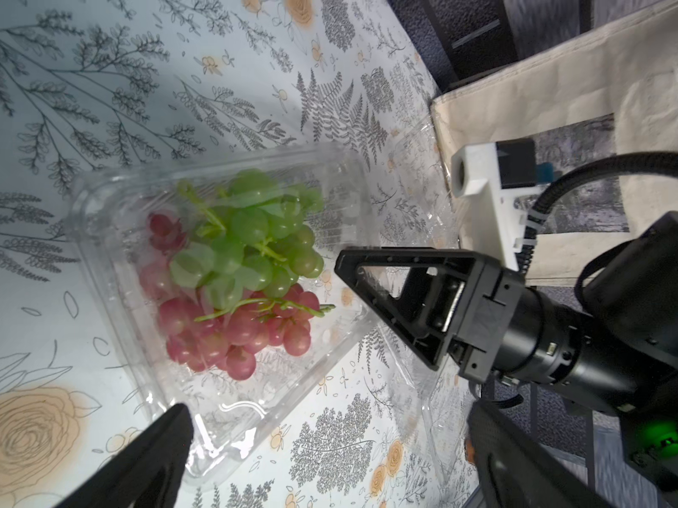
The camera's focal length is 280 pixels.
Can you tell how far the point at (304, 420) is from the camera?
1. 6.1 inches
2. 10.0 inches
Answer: 2. 10.0 inches
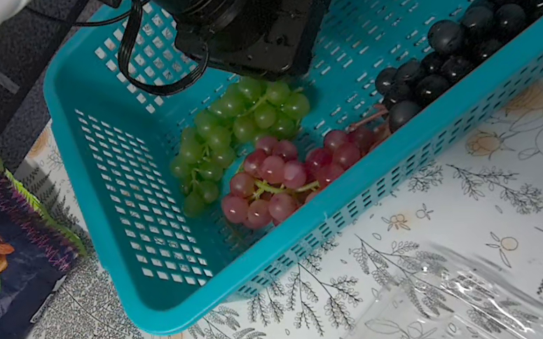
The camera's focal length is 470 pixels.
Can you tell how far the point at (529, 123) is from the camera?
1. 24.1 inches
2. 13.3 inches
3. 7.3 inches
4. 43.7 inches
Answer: 2. 13.3 inches
